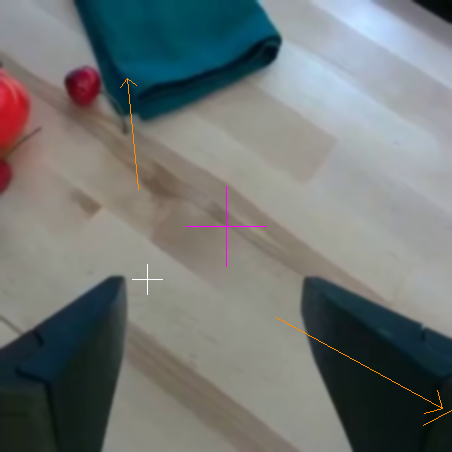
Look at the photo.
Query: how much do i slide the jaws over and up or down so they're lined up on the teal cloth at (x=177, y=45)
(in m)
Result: 0.017 m to the left and 0.073 m up, then it's aligned.
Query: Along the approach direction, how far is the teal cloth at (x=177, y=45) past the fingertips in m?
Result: Approximately 0.204 m.
